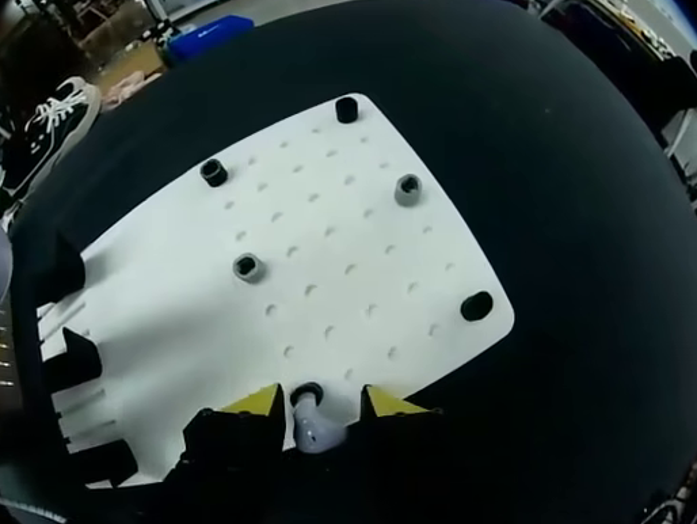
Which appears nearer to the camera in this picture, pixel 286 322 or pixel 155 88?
pixel 286 322

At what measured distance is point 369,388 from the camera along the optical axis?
10.4 centimetres

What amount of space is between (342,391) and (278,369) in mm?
29

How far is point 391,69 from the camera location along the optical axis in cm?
17.3

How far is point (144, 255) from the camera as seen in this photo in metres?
0.13

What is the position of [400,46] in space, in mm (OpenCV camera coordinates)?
(47, -177, 184)

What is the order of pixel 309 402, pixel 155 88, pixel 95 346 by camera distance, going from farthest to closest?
pixel 155 88
pixel 95 346
pixel 309 402

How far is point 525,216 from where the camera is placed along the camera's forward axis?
13.8 centimetres

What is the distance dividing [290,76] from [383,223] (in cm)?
13.9

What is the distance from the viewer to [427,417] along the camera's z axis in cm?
8.1

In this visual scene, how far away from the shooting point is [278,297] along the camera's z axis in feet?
0.40

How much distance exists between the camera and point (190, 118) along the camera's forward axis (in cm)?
17.0

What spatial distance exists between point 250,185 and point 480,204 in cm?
12.2

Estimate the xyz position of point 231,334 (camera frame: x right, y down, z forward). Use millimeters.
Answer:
(-53, 33, 118)

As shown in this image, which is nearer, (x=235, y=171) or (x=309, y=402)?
(x=309, y=402)

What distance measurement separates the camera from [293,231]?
0.13m

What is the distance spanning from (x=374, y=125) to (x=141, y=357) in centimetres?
17.9
